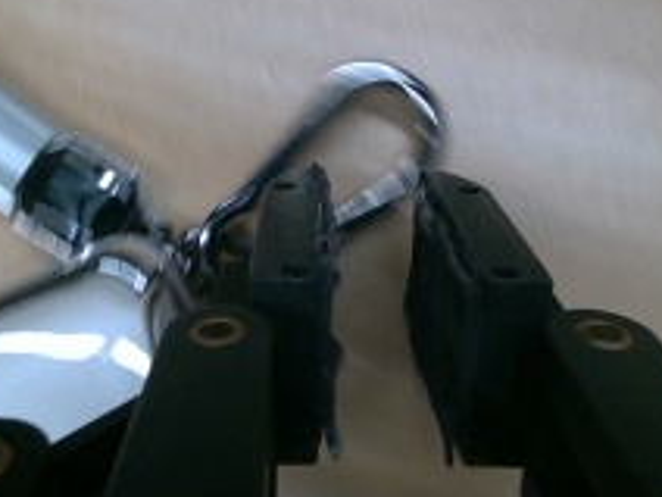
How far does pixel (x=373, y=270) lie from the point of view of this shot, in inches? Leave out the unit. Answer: 4.0
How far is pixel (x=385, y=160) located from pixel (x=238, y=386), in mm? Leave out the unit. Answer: 50
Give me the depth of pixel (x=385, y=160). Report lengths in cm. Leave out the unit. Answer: 10.3
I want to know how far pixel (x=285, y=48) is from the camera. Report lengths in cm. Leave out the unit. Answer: 11.5
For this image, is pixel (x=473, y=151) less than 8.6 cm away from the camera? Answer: no
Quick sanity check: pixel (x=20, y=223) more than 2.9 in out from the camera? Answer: yes
